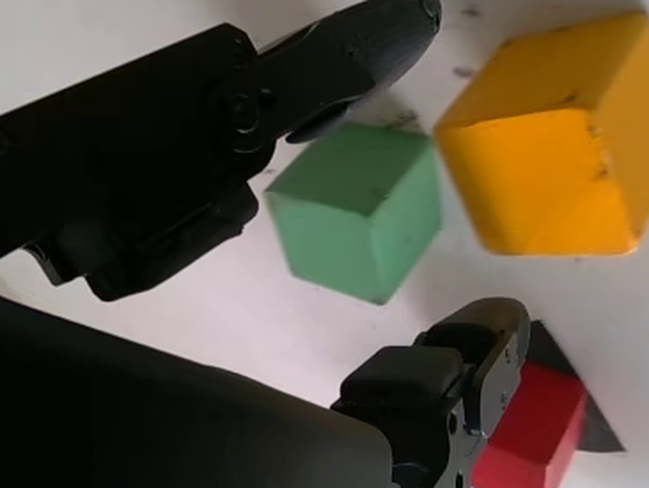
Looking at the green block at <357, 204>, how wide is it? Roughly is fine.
7 centimetres.

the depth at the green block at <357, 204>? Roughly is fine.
24 centimetres.

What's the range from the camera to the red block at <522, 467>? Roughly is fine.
29 centimetres.

